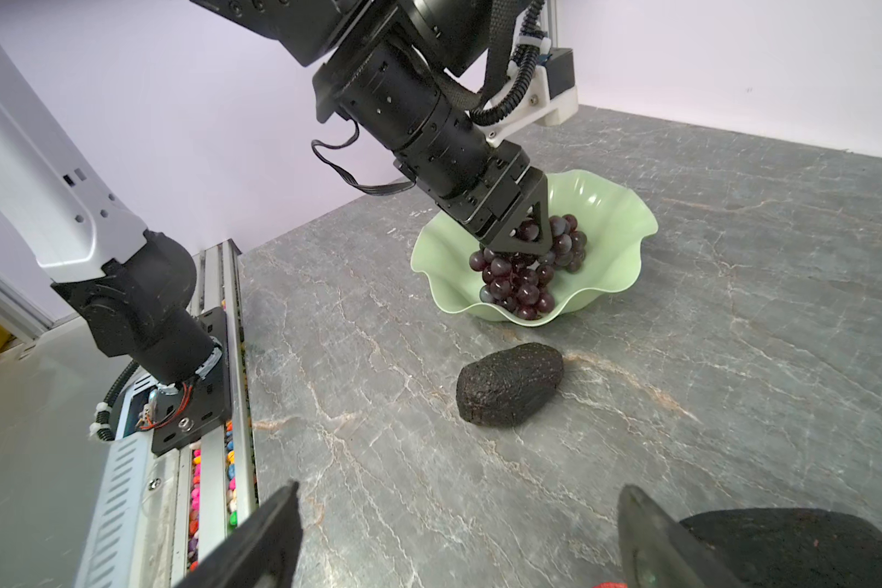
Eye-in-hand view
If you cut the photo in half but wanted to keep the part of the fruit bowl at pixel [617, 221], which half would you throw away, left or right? left
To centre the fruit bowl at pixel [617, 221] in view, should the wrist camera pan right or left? right
